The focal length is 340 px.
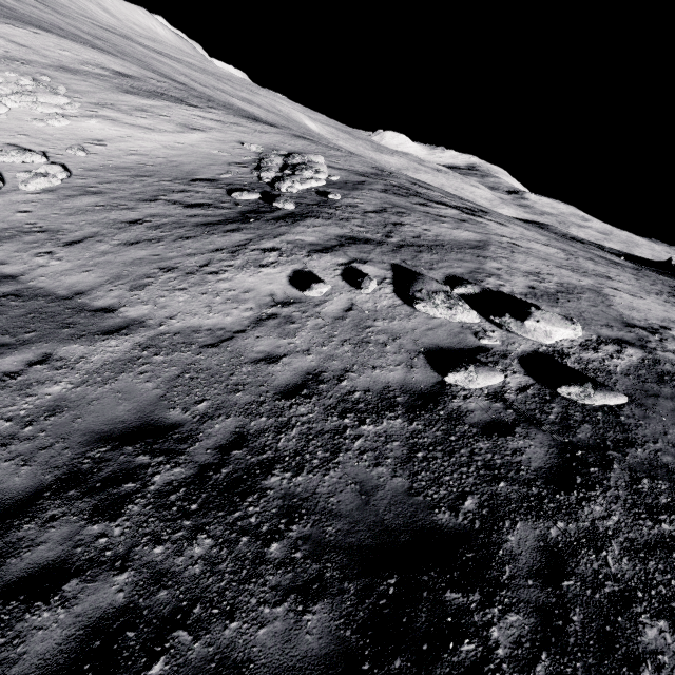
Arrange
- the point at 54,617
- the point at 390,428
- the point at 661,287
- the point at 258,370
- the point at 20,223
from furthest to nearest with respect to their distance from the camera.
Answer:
the point at 661,287 > the point at 20,223 > the point at 258,370 > the point at 390,428 > the point at 54,617

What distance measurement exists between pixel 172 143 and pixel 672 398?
2196cm

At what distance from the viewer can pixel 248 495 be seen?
4410 mm

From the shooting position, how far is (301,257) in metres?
9.49

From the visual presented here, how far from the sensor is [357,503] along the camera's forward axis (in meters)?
4.36

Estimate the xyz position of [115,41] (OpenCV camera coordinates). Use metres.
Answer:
(-43.99, -58.62, 66.88)

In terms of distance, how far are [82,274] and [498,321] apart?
1042 cm

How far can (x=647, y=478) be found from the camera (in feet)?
15.8

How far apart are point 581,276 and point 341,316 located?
33.9ft

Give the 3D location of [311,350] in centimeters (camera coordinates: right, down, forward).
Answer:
(-53, 27, 688)

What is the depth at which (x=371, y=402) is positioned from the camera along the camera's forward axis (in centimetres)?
583

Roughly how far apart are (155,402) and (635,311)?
44.6ft

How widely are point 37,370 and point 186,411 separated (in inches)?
118

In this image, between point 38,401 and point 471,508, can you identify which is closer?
point 471,508

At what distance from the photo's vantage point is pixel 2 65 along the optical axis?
65.6 ft

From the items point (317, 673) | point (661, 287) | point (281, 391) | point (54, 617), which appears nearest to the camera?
point (317, 673)

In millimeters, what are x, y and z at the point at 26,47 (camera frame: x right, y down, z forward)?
(-21412, -19958, 23266)

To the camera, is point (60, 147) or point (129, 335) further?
point (60, 147)

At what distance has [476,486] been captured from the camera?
4.60 meters

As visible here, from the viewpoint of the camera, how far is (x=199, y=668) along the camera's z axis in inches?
120

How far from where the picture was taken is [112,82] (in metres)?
23.0

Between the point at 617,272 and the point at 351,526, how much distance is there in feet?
71.4

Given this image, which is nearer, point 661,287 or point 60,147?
point 60,147
